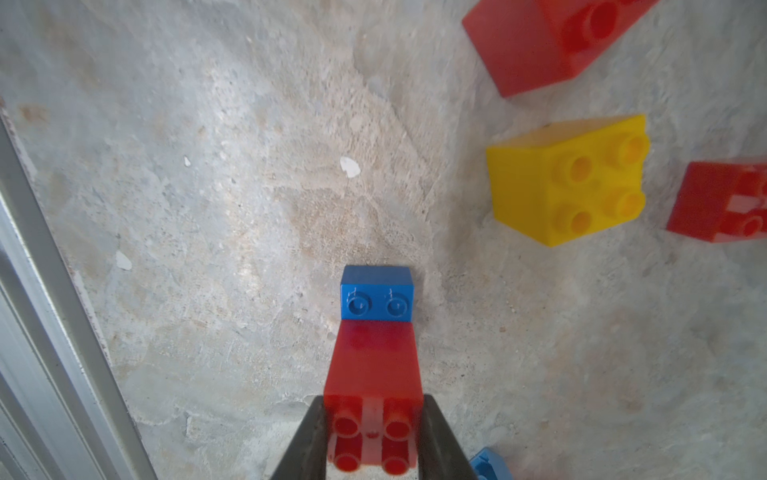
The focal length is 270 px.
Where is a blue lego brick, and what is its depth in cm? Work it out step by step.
Position in the image: (376, 289)
Edges: (341, 291), (413, 294)
Size in the image = sqrt((413 - 341)^2 + (294 - 291)^2) = 72 px
Actual size ≈ 3.1 cm
Depth = focal length * actual size / size in the image = 270 * 3.1 / 72 = 11.6 cm
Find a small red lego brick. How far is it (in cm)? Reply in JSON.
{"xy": [539, 41], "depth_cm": 7.9}
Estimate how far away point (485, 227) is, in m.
0.130
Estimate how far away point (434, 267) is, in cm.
13.5
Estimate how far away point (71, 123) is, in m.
0.103
